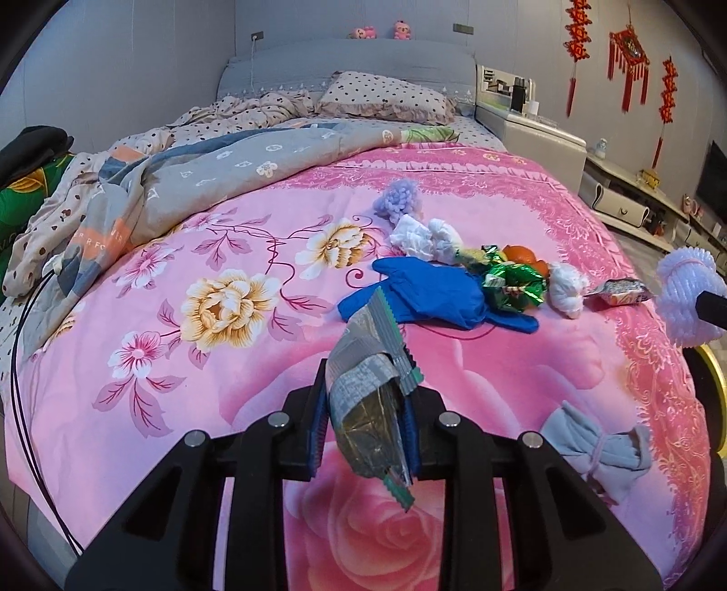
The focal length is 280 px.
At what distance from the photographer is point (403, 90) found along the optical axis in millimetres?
1294

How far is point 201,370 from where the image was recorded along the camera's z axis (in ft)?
0.609

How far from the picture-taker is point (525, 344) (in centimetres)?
20.7

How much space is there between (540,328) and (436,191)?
31.0cm

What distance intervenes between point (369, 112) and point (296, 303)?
4.859 feet

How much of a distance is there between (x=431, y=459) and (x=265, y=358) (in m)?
0.165

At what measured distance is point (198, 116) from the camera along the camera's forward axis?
1186mm

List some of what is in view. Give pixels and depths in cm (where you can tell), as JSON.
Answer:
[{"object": "grey-green snack wrapper", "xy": [370, 391], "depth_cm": 8.4}, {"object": "rumpled quilt", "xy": [205, 168], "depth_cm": 52.0}, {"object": "blue glove", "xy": [432, 296], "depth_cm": 22.7}, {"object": "grey cloth bow", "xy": [595, 448]}]

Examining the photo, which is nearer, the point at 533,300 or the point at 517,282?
the point at 533,300

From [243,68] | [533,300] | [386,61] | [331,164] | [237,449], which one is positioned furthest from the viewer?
[243,68]

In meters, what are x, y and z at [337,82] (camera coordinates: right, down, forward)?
(-0.168, -1.289, 1.329)

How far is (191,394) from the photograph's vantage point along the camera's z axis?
16.7cm

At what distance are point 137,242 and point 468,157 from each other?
0.717 meters

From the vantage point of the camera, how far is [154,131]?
2.492ft

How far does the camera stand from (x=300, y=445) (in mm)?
68

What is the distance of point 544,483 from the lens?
4.5cm

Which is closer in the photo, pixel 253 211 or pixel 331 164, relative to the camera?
pixel 253 211

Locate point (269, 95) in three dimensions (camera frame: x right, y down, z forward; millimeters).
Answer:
(-572, -1195, 1289)
